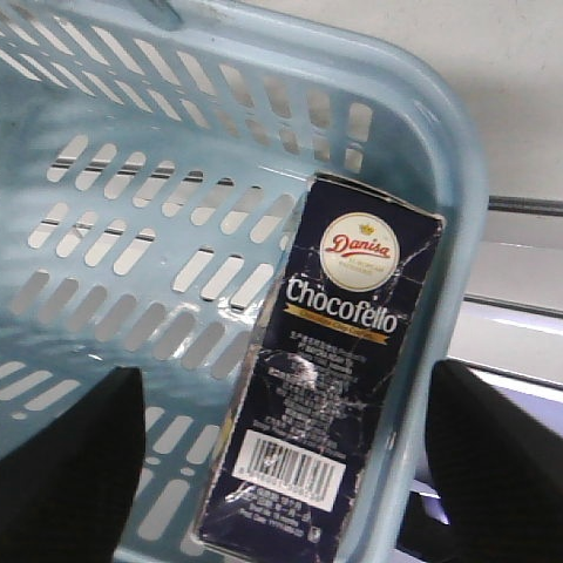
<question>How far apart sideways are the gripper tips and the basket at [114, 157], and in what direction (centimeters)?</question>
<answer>Left: 9.5 cm</answer>
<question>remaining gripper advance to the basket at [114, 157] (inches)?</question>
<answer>9.4 in</answer>
